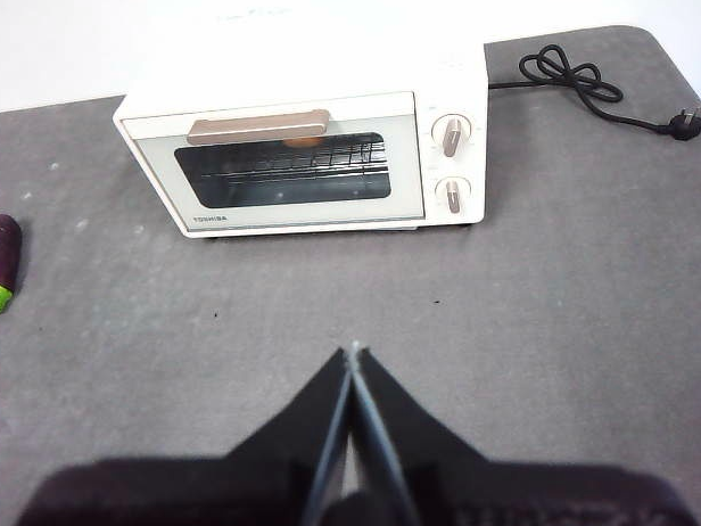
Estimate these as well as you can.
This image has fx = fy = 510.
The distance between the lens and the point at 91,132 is 87.0 cm.
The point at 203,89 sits 50.3 cm from the camera.
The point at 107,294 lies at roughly 62.2 cm from the camera.
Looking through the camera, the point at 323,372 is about 11.0 cm away.
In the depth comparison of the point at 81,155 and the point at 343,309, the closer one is the point at 343,309.
